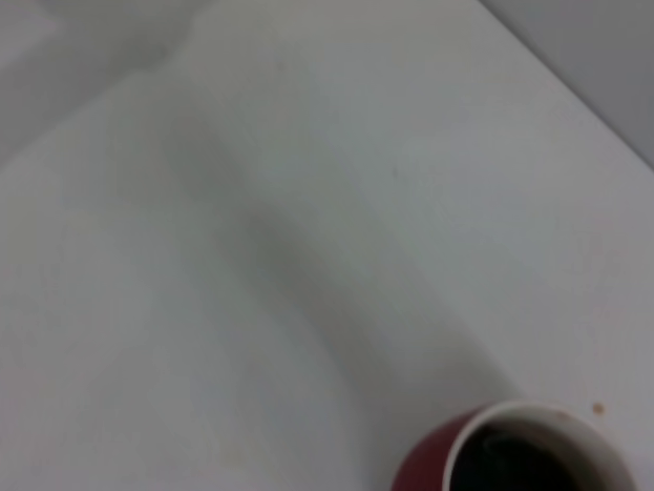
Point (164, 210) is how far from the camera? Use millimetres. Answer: 369 millimetres.
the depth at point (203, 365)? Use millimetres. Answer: 327 millimetres.
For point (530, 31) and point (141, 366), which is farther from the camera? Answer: Point (530, 31).
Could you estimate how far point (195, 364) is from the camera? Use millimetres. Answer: 327 millimetres.
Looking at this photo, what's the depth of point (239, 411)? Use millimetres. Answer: 318 millimetres.
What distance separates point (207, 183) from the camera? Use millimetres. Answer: 381 millimetres.
